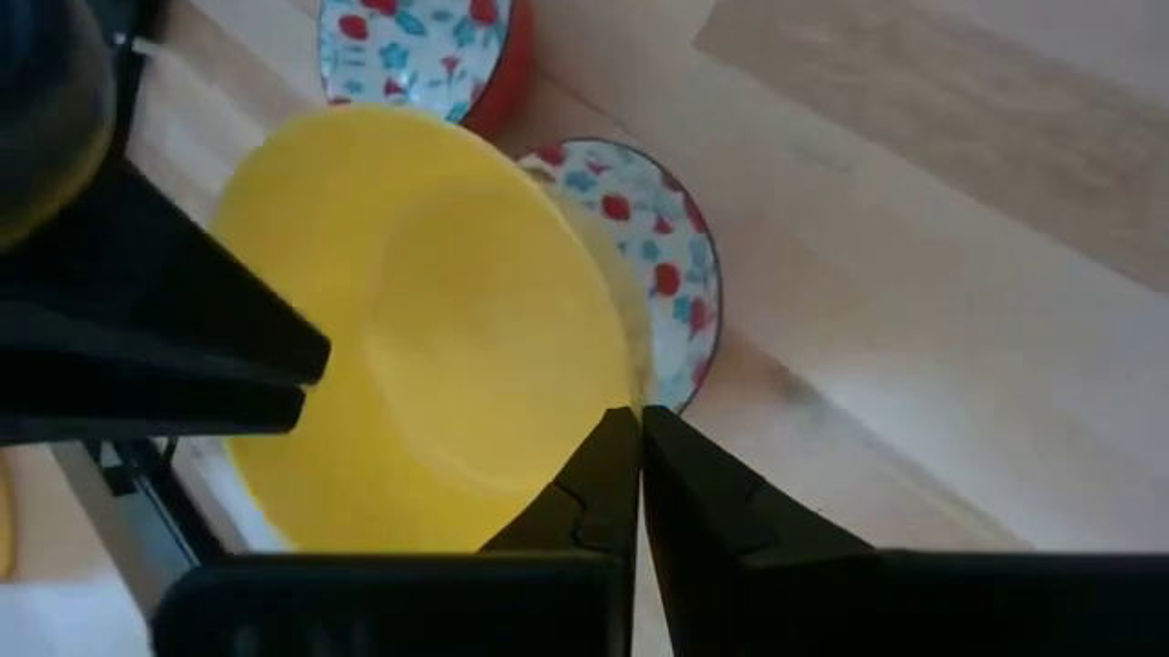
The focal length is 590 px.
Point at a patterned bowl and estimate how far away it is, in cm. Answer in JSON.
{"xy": [603, 172], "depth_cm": 21.6}
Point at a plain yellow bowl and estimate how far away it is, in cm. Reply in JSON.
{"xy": [391, 225], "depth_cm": 15.3}
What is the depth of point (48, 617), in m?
0.284
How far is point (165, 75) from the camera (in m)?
0.470
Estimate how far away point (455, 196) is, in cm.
14.3
